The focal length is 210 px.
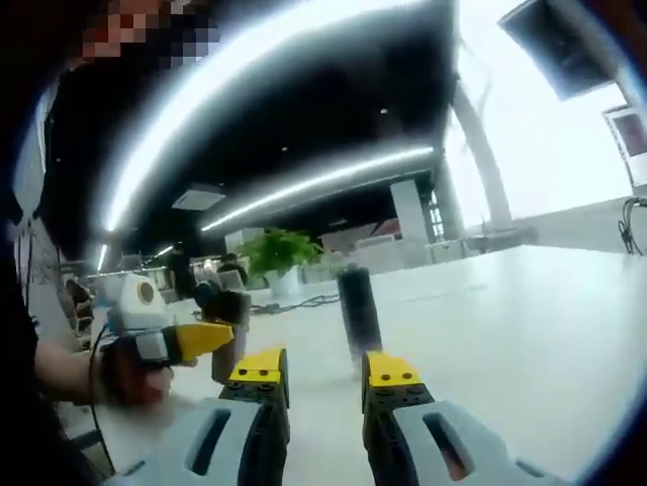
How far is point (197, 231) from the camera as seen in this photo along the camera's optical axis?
437.8 centimetres

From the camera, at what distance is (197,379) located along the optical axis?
227 mm

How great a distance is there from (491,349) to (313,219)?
198.20 inches

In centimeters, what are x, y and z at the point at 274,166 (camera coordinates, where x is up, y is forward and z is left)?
(135.9, 323.8, 95.1)

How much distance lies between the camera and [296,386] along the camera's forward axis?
0.699 feet

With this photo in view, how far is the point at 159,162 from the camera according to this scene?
2055 mm

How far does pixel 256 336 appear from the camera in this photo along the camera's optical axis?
1.362ft

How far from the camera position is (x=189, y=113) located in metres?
1.570

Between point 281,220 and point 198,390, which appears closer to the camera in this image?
point 198,390

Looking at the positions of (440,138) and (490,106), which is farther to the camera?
(440,138)

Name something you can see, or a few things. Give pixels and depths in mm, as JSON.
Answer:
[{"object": "cylinder", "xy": [357, 309], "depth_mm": 200}, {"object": "potted plant", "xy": [280, 253], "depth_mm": 874}]

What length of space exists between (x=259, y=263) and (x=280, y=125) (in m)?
2.208

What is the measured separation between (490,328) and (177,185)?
12.963 ft

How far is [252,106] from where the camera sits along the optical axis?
1.861 meters

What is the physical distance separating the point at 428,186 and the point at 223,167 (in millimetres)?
4550

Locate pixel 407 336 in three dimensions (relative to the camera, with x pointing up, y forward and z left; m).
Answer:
(-0.131, 0.291, -0.114)

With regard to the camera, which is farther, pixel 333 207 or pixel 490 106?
pixel 333 207

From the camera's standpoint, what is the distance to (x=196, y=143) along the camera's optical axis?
2.075 metres
